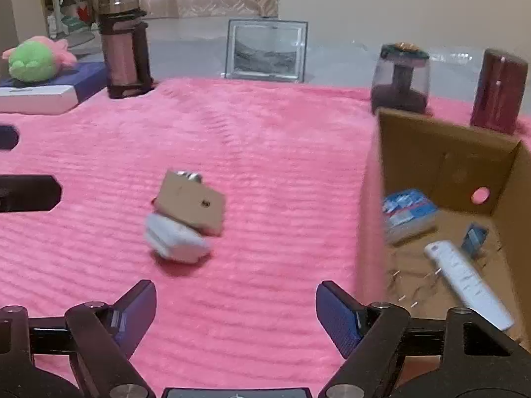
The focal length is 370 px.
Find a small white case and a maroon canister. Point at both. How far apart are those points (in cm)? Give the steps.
Small white case: at (178, 240), depth ≈ 38.0 cm
Maroon canister: at (499, 90), depth ≈ 60.5 cm
Offset in the image plane ≈ 66.4 cm
Depth offset = 60.5 - 38.0 = 22.5 cm
Distance = √(offset in the image plane² + depth offset²) = √(66.4² + 22.5²) = 70.1 cm
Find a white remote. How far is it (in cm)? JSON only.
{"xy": [467, 285], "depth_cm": 33.5}
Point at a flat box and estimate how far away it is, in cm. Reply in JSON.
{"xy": [40, 95], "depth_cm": 81.8}
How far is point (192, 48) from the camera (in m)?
1.31
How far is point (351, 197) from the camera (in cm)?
49.2
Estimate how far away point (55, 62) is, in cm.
88.1
